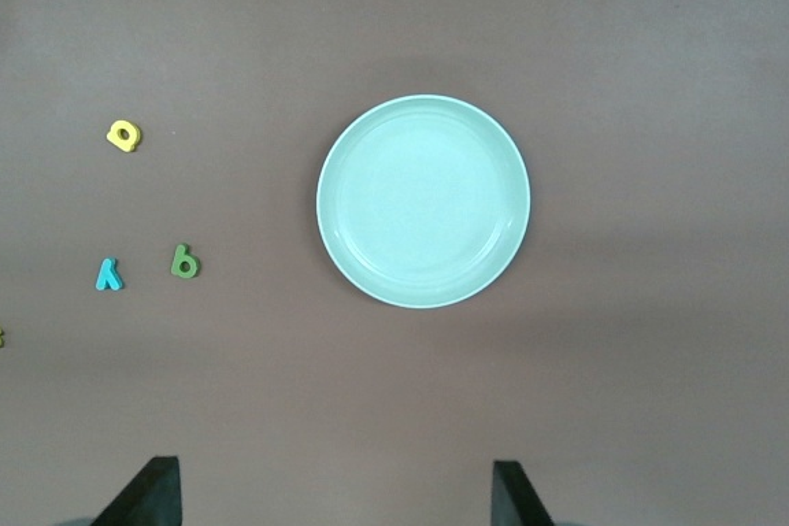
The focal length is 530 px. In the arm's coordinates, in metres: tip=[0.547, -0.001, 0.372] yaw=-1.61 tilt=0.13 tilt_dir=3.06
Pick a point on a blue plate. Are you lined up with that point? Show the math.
Blue plate: pixel (425, 191)
Where the gripper would land: (362, 248)
Offset right in the picture ≈ 0.061 m
Offset up in the picture ≈ 0.055 m
Picture right, in the arm's axes = (cos(yaw), sin(yaw)) = (cos(-1.61), sin(-1.61)) = (-0.039, -0.999)
Picture up, in the arm's axes = (-sin(yaw), cos(yaw)) = (0.999, -0.039)
Move = offset right × picture right + offset up × picture up = 0.061 × (-0.039, -0.999) + 0.055 × (0.999, -0.039) = (0.053, -0.063) m
Target = tip + move = (0.547, -0.001) + (0.053, -0.063) = (0.600, -0.064) m
Distance to move = √(0.053² + (-0.063)²) = 0.082 m
Lined up (within 0.02 m)? 0.082 ≥ 0.02, so no
